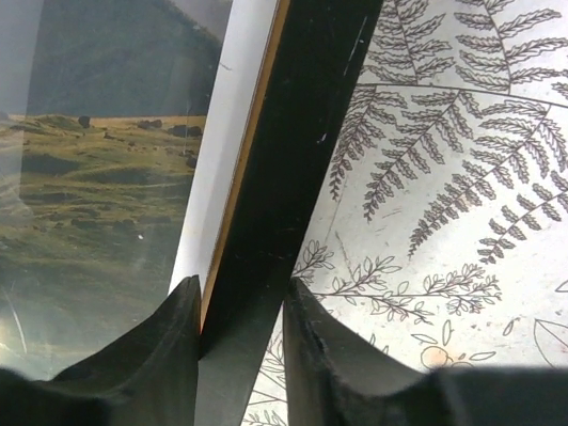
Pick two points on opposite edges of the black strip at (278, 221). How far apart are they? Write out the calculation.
Actual span ≈ 2.0 cm
Endpoints: (236, 207), (304, 230)
Apparent span = √((304 − 236)² + (230 − 207)²) = 72 px
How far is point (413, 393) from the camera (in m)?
0.036
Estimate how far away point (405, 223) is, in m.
0.144
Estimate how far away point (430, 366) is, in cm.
16.2
